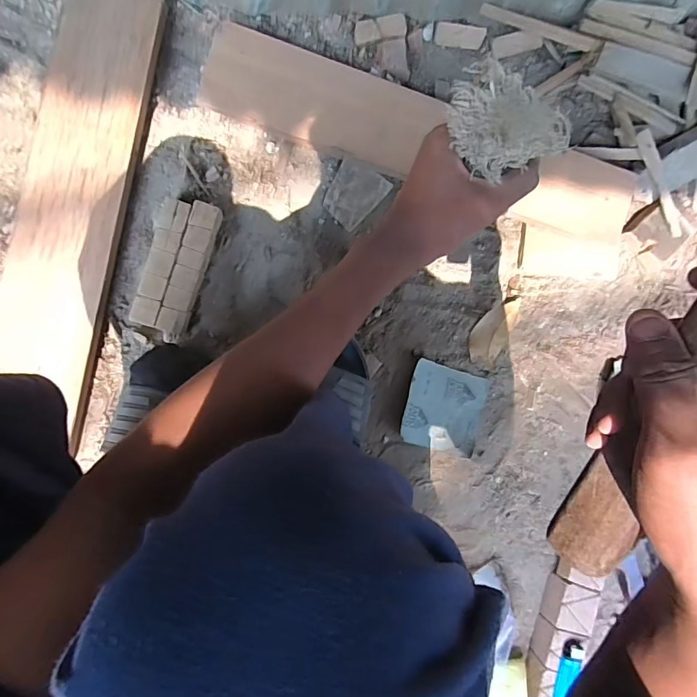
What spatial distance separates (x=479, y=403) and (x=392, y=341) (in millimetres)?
148

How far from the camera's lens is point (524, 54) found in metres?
0.63

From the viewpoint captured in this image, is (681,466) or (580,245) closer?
(681,466)

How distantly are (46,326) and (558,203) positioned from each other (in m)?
0.68

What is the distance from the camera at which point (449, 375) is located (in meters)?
0.62

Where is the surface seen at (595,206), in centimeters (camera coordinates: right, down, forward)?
(34.3, -19.7, 62.3)

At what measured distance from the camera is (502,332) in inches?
24.78

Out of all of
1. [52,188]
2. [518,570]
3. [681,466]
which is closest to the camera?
[681,466]

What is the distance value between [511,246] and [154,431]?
0.56m

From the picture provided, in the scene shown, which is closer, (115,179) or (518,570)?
(115,179)

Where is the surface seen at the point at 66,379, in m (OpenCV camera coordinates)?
(-0.327, 0.036, 0.520)

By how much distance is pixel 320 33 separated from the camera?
1.942 feet

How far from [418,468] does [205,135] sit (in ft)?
1.71

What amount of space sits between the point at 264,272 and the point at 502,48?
45.4cm

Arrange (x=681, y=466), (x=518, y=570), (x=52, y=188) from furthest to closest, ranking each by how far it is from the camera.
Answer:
(x=518, y=570) > (x=52, y=188) > (x=681, y=466)

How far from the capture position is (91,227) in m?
0.53

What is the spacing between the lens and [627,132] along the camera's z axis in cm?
61.7

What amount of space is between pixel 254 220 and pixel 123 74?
221 millimetres

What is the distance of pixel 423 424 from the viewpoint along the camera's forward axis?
0.61 m

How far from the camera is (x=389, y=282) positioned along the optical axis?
0.31m

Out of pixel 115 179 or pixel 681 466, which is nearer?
pixel 681 466

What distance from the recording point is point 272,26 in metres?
0.59

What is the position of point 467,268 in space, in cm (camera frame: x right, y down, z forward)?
(17.0, -11.4, 63.9)
